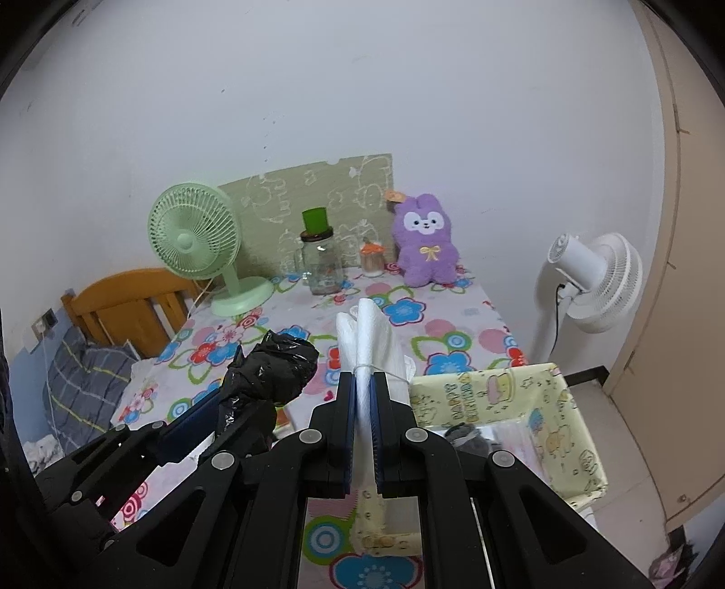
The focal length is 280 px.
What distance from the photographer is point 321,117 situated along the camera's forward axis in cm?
53.4

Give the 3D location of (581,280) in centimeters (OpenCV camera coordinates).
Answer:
(56.6, -7.7, 54.6)

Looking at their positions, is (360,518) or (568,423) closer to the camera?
(360,518)

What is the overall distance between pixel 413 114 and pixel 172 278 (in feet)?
2.657

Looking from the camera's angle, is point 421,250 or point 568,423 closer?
point 568,423

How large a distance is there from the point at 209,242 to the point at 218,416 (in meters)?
0.449

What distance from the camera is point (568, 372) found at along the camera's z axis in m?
1.010

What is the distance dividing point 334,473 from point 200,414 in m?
0.089

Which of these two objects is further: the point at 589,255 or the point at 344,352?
the point at 589,255

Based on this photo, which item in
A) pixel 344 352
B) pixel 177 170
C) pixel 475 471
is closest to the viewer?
pixel 475 471

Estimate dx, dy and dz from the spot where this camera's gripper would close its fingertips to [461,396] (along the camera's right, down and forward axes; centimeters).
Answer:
(10.0, 4.9, 12.8)

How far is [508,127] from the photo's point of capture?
0.519 m

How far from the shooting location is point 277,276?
75.2cm

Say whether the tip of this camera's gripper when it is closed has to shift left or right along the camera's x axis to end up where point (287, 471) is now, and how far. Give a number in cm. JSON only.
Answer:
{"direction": "left", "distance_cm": 2.0}

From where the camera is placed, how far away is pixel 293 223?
2.232 feet

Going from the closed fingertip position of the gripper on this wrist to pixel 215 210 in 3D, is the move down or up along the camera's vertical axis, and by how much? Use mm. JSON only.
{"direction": "up", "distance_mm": 224}

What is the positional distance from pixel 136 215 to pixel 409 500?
38.88 inches

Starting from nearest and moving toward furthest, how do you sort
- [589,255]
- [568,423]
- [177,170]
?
1. [568,423]
2. [589,255]
3. [177,170]

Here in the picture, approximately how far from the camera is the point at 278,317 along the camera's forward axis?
0.570 metres

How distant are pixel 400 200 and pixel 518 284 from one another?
45.0 centimetres

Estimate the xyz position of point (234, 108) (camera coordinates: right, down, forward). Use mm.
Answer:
(-312, -500, 504)

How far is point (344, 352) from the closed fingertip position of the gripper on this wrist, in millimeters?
19

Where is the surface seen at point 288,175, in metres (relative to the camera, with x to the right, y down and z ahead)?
(-0.175, -0.331, 0.612)

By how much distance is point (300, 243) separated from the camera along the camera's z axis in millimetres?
708

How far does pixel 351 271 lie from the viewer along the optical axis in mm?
712

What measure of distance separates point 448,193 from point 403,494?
693 millimetres

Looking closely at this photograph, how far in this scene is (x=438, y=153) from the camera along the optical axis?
22.68 inches
